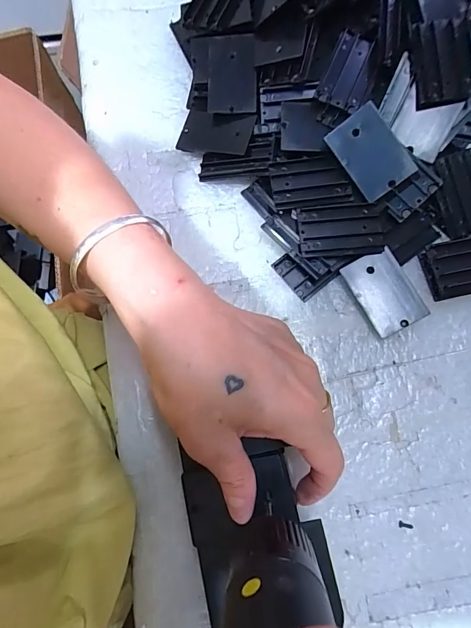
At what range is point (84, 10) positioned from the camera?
32.8 centimetres

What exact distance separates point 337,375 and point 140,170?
208 millimetres

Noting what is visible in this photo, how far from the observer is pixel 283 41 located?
274 millimetres

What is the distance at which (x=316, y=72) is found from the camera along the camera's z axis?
0.271m

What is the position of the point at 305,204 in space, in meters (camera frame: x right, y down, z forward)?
(0.048, -0.075, 0.259)

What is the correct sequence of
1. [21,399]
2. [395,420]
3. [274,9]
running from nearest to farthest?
[21,399] < [395,420] < [274,9]

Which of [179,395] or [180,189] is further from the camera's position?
[180,189]

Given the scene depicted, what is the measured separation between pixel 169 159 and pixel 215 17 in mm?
111

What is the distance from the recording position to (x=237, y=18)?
29.1 centimetres

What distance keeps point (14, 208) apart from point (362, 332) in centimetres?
22.4

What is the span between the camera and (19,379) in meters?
0.155

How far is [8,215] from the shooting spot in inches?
8.28

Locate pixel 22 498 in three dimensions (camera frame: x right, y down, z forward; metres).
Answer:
(-0.077, 0.067, 0.137)

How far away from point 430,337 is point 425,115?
150 mm

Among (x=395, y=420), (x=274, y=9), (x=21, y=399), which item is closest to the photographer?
(x=21, y=399)

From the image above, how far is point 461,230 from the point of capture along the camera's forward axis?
0.261m

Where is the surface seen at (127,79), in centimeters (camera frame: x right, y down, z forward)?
(-8.9, -19.2, 30.9)

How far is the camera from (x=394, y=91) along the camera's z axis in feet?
0.850

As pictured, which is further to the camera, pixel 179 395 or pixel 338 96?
pixel 338 96

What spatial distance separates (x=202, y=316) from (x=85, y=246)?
0.066 metres

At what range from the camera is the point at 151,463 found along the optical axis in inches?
9.32

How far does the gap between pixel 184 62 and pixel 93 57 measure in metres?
0.075

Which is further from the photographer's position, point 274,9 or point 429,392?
point 274,9
